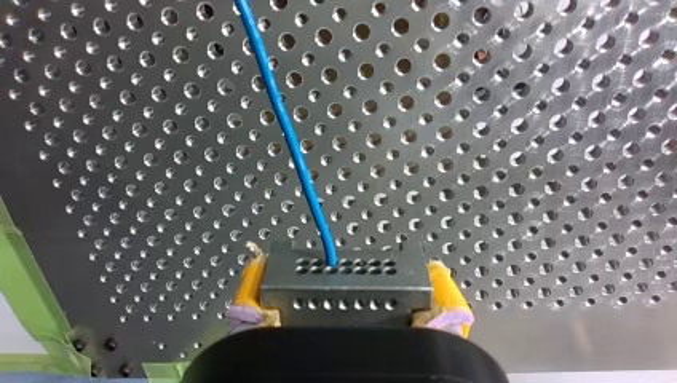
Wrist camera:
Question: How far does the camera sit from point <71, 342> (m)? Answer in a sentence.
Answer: From the viewpoint of this photo, point <71, 342> is 0.398 m away.

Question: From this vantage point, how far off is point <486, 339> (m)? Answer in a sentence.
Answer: Measured from the camera, point <486, 339> is 0.349 m away.

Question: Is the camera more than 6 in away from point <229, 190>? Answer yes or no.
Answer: yes

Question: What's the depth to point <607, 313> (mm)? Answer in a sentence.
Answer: Seen from the camera, point <607, 313> lies at a depth of 326 mm.

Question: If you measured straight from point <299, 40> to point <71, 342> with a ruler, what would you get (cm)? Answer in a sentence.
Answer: The direct distance between point <299, 40> and point <71, 342> works out to 31.7 cm.

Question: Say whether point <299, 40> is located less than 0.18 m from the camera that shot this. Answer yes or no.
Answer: no

